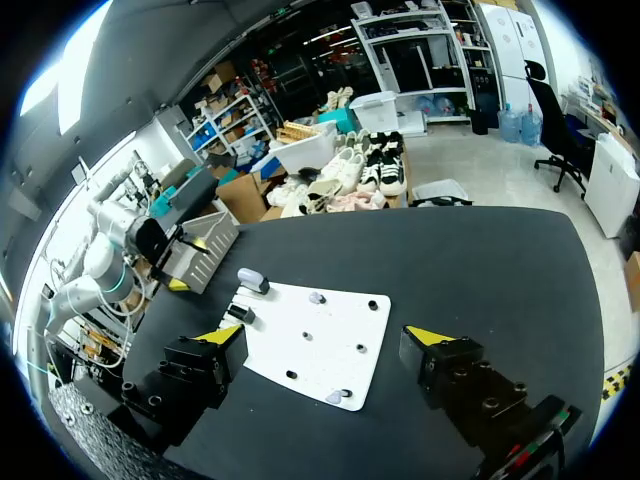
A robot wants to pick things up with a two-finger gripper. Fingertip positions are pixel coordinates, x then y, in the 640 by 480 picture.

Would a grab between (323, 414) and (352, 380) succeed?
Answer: Yes

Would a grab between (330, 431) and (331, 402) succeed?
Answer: No

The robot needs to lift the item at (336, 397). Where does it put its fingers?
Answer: [[337, 412], [340, 383]]

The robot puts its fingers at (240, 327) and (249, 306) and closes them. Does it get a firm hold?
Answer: Yes

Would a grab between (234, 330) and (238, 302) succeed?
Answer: Yes

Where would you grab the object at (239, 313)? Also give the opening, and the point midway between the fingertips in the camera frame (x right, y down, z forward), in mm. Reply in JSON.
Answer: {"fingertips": [[240, 330], [249, 303]], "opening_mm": 54, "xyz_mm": [-141, 116, 342]}

